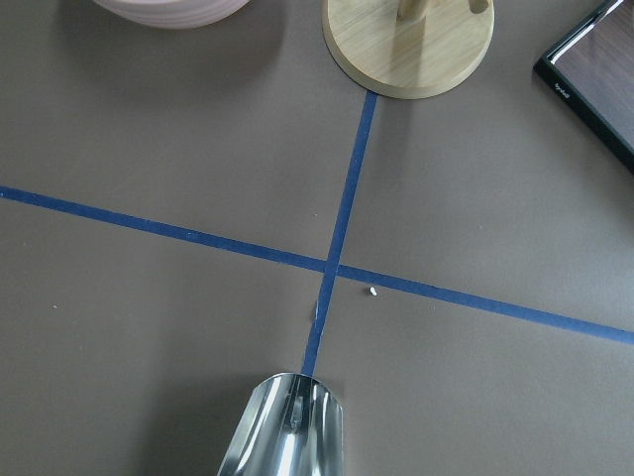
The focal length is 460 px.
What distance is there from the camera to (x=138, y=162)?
0.393 meters

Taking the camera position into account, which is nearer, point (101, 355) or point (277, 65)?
point (101, 355)

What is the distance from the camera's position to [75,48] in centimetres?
40.5

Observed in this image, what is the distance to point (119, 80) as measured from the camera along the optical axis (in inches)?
15.80

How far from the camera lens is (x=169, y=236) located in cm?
38.5

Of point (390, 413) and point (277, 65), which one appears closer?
point (390, 413)

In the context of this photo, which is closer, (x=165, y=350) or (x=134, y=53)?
(x=165, y=350)

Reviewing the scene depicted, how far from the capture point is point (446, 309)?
0.379 meters

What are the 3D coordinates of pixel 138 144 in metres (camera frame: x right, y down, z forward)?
(-0.155, -0.079, 0.395)

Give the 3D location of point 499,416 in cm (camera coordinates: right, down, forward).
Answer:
(14.6, 14.5, 36.9)

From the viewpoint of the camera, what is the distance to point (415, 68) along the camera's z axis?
0.392 m

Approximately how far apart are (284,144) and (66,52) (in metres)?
0.211

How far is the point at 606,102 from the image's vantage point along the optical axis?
0.392m

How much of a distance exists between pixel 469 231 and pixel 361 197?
0.313 ft

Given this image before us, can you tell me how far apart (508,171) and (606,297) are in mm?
132

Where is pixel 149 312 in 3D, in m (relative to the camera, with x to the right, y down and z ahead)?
(-0.139, 0.063, 0.378)

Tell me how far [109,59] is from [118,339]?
0.796 feet

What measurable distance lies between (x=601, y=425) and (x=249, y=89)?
0.405 metres

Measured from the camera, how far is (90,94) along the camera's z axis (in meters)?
0.399

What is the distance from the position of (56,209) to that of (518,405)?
16.34 inches

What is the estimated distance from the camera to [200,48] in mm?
406
